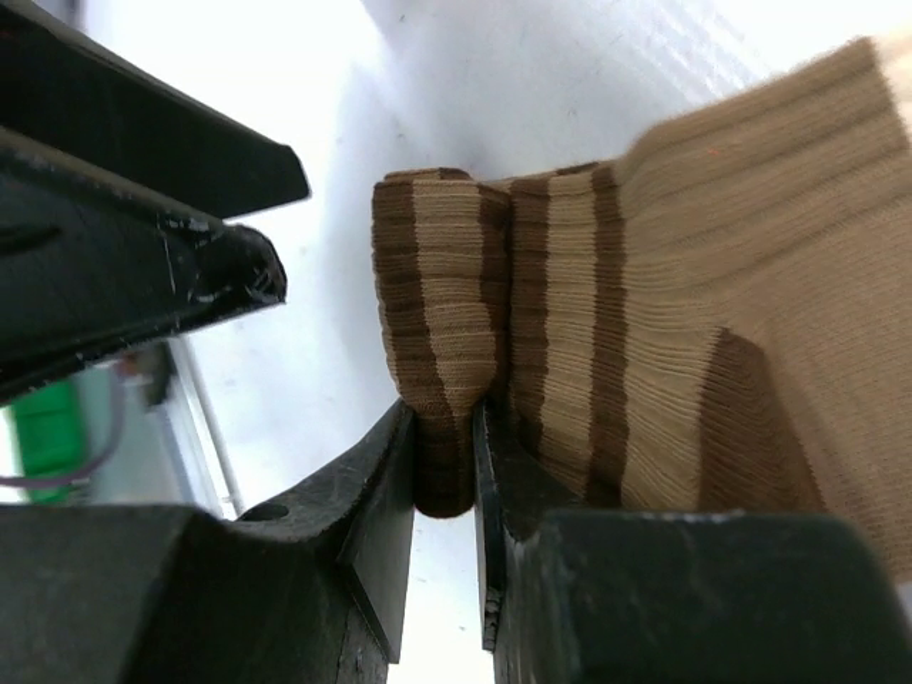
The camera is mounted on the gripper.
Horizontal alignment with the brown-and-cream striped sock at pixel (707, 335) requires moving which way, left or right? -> Looks like right.
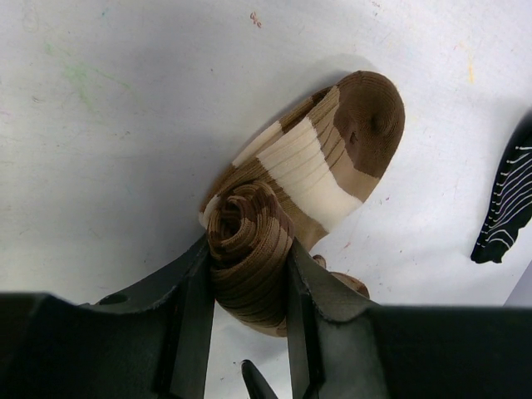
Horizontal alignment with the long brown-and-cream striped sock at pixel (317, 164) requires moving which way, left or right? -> Looks like right.
